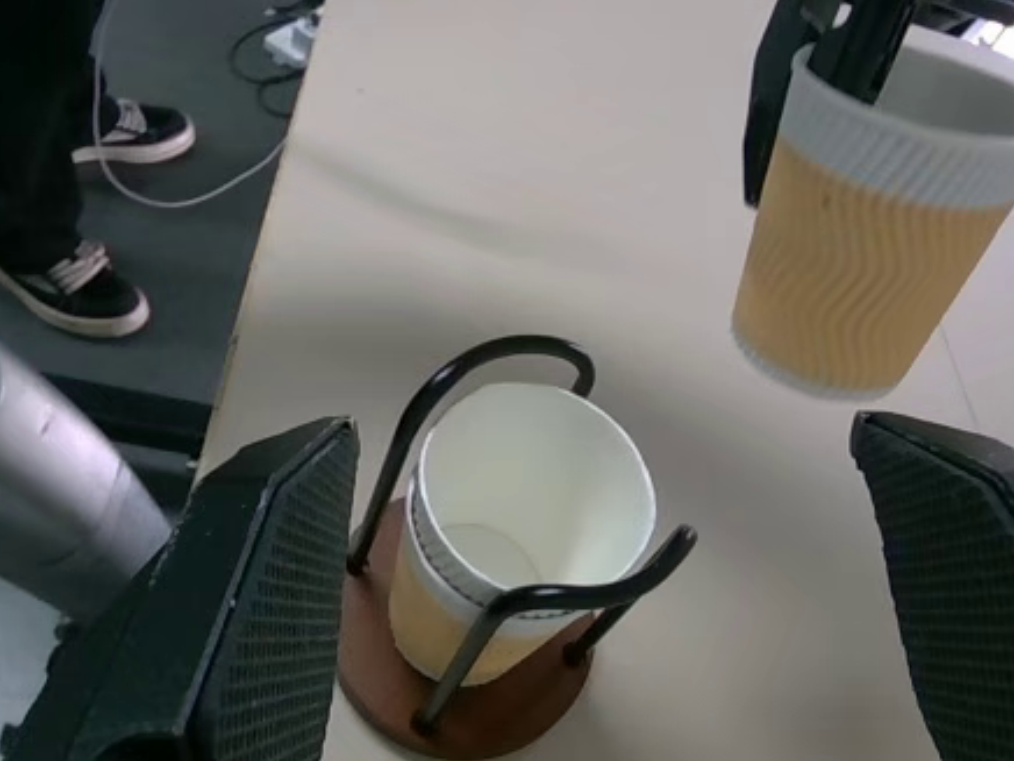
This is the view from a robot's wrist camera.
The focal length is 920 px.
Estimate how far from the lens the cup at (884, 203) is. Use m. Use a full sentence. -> The cup at (884, 203) appears at a camera distance of 0.233m.
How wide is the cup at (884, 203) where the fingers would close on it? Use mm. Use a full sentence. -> The width of the cup at (884, 203) is 61mm.
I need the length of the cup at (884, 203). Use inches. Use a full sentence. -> The actual length of the cup at (884, 203) is close to 4.0in.
